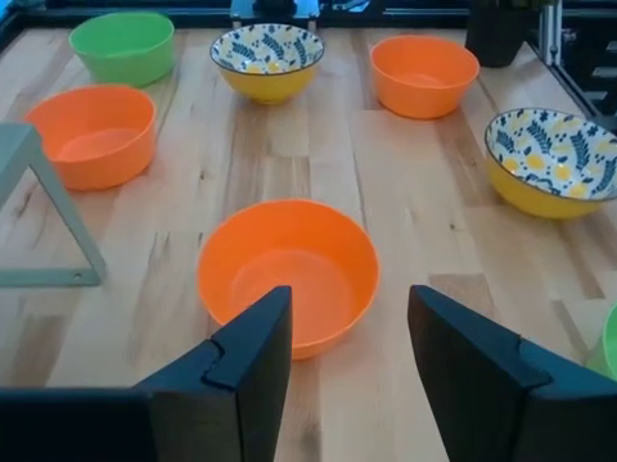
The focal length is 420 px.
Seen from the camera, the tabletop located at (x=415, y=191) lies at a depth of 38.3 cm.
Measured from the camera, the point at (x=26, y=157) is 21.8 cm away.
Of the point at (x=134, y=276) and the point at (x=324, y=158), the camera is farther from the point at (x=324, y=158).
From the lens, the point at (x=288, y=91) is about 45.0 cm away.
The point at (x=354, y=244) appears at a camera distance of 29.9 cm.
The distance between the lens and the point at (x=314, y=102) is 48.1 cm.
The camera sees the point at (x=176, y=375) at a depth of 6.2 cm.
